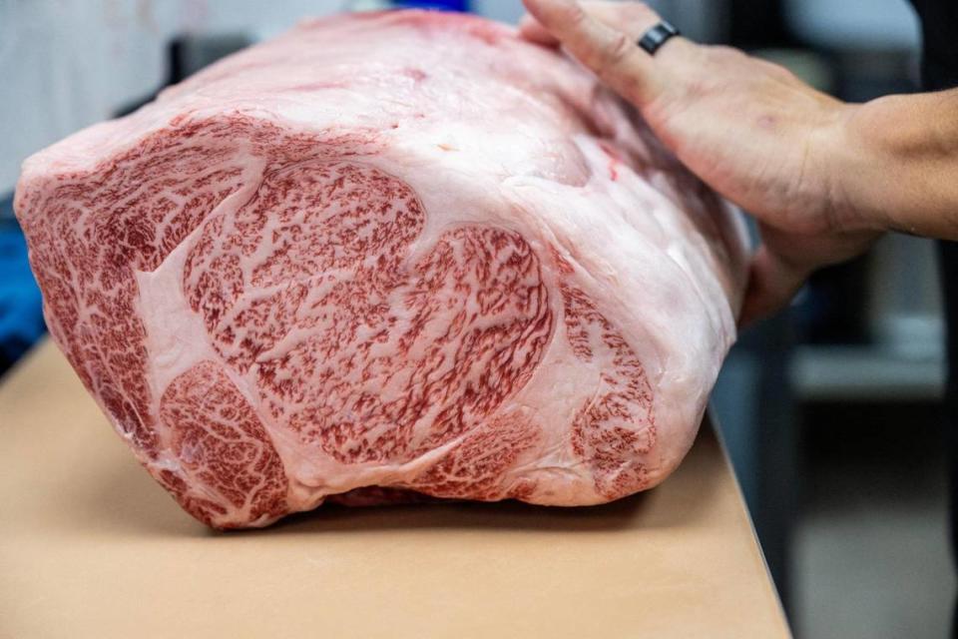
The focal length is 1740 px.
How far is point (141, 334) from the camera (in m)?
0.74
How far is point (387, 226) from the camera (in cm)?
72.1
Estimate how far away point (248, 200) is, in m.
0.72
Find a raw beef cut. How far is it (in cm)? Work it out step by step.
Position in the image: (385, 277)
Opposite edges: (31, 252), (739, 297)
Span in the image = √((739 - 31)² + (297 - 252)²) = 709 px
Physical span ≈ 30.0 cm
Depth = focal length · physical span / span in the image = 1740 · 30.0 / 709 = 73.6 cm
